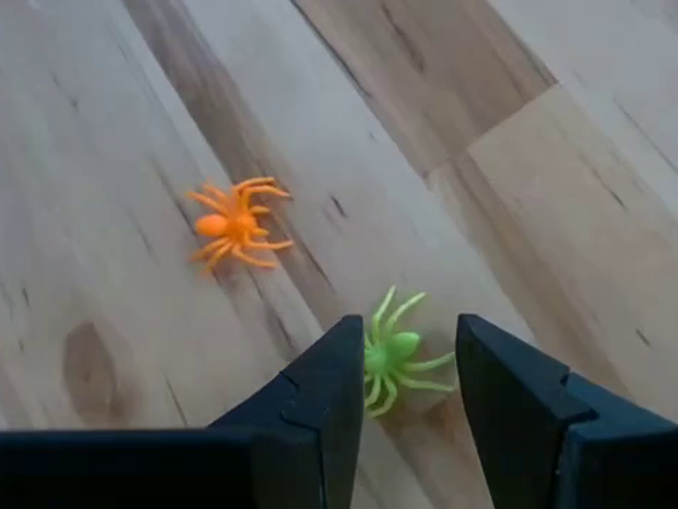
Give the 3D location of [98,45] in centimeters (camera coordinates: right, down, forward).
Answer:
(-7.8, -6.8, 15.4)

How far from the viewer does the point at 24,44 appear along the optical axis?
0.532 ft

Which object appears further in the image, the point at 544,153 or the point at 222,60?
the point at 222,60

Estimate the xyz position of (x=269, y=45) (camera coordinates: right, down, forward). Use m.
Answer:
(-0.021, -0.062, 0.138)

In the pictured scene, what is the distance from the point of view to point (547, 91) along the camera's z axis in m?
0.12

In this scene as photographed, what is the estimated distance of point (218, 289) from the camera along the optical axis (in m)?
0.13

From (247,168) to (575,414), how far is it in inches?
4.15

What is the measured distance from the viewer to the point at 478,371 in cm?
8.7

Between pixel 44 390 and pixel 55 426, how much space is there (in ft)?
0.04

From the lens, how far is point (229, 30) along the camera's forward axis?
143mm

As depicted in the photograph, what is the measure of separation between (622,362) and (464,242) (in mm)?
47

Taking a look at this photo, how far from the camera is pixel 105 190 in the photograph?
145 millimetres

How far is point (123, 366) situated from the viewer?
0.14m

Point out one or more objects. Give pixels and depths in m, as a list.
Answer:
- orange spider [236,225]: 0.130 m
- light green spider [394,355]: 0.114 m

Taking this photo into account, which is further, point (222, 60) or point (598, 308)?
point (222, 60)

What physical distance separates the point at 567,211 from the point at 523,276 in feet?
0.07

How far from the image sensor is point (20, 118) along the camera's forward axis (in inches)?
6.23
